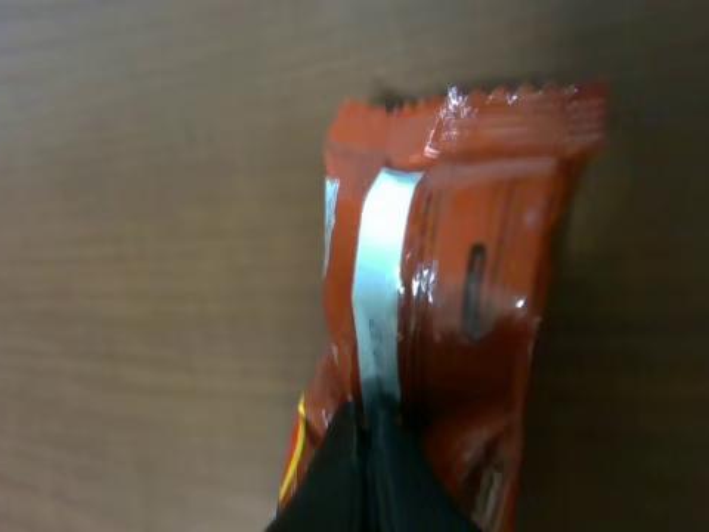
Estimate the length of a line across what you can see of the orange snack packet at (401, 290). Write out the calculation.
Real size ~ 4.3 cm
Edges: (324, 280), (541, 309)
Size in the image = sqrt((541 - 324)**2 + (309 - 280)**2) = 219 px
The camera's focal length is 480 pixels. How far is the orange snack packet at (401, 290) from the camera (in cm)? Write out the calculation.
Depth = focal length * real size / size in the image = 480 * 4.3 / 219 = 9.4 cm
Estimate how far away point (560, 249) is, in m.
0.10
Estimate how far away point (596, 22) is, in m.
0.10
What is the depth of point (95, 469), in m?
0.13
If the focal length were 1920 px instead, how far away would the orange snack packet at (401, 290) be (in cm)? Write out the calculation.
Depth = focal length * real size / size in the image = 1920 * 4.3 / 219 = 37.7 cm
